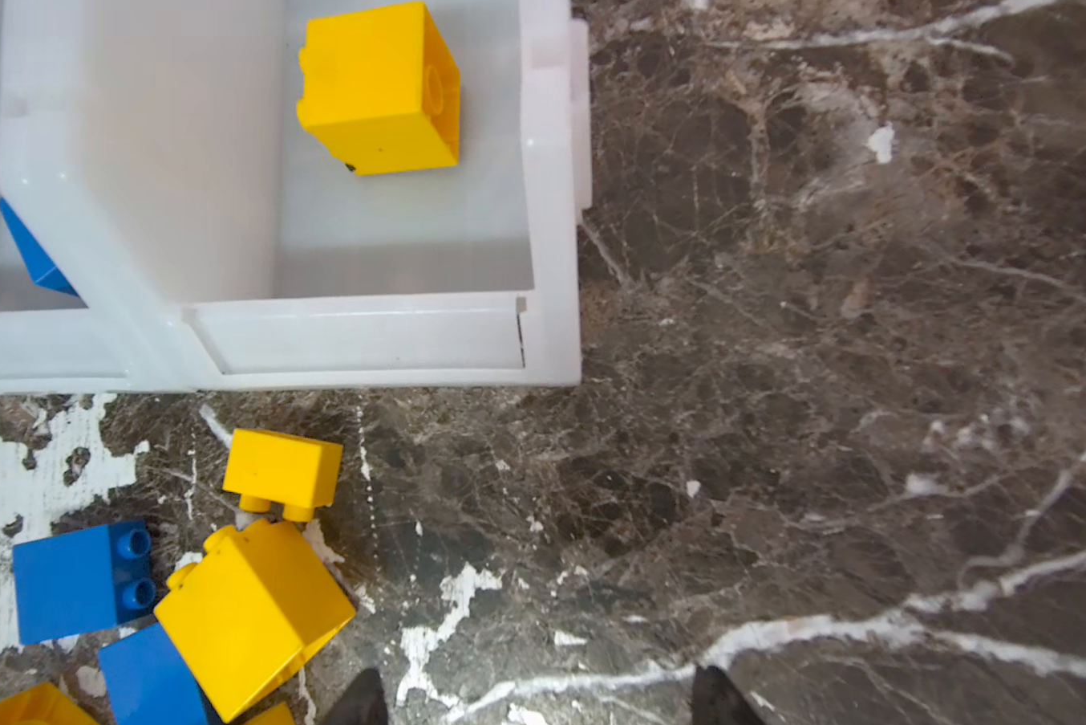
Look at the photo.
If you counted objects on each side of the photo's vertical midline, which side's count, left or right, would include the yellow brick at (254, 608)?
Left.

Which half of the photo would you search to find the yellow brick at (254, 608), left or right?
Left.

